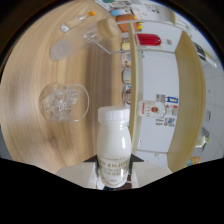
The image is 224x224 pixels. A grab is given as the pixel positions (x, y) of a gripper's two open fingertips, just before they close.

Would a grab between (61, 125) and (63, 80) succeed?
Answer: Yes

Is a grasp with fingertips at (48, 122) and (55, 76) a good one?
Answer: No

